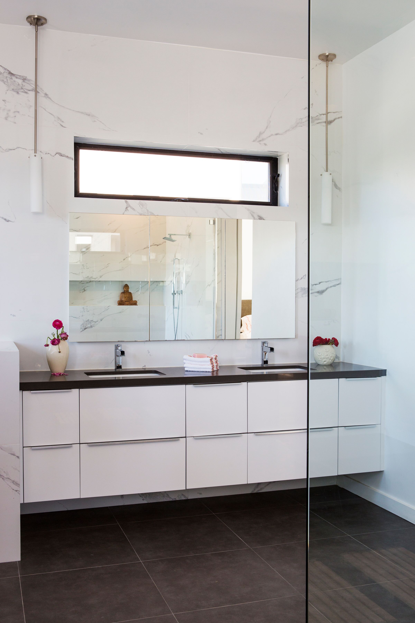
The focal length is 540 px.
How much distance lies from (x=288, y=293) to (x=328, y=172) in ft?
8.54

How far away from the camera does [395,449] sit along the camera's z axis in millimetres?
1170

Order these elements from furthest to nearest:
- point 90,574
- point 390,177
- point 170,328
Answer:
point 170,328 > point 90,574 > point 390,177

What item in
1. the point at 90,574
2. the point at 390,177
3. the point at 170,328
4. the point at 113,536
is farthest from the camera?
the point at 170,328

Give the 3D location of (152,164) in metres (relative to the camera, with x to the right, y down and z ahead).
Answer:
(-0.37, -1.00, 3.64)

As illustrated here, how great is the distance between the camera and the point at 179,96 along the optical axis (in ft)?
11.8

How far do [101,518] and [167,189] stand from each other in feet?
7.08

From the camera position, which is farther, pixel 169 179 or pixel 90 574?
pixel 169 179

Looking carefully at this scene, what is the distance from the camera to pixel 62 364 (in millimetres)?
3234

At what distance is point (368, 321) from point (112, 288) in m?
2.49

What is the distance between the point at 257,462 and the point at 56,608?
1.45 metres

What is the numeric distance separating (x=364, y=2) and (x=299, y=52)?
276 centimetres

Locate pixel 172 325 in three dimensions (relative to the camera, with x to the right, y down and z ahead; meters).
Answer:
(-0.24, 0.10, 3.62)

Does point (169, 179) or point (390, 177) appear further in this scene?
point (169, 179)

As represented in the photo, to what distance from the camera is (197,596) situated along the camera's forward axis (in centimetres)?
230

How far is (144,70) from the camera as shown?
3535 mm

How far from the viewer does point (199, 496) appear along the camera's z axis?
355 cm

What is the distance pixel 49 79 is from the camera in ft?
11.0

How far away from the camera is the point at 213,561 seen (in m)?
2.63

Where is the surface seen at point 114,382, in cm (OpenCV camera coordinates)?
(-52, 40, 301)

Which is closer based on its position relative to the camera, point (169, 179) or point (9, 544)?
point (9, 544)

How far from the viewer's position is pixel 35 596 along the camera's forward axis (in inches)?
90.3

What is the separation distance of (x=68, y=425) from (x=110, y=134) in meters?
1.86
